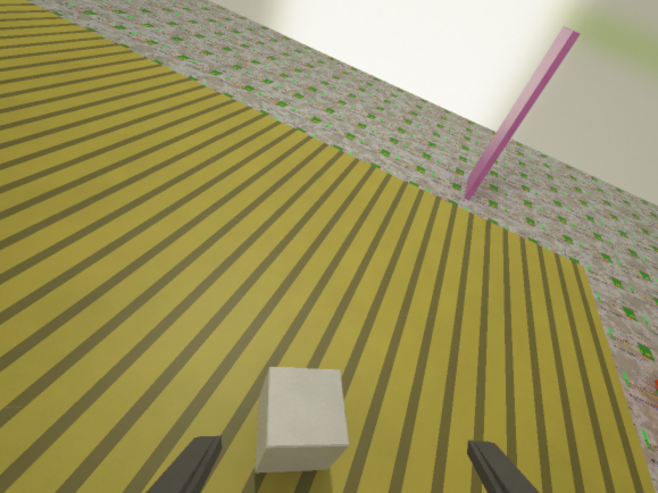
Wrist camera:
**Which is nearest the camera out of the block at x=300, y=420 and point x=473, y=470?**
The block at x=300, y=420

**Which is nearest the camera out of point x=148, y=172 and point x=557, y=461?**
Point x=557, y=461

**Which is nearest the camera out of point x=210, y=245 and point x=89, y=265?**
Point x=89, y=265

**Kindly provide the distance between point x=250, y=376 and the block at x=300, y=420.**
~4.9 cm

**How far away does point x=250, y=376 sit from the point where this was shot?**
~17.2 cm

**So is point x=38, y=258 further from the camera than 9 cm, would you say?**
Yes

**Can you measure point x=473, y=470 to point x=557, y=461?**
~5.6 cm

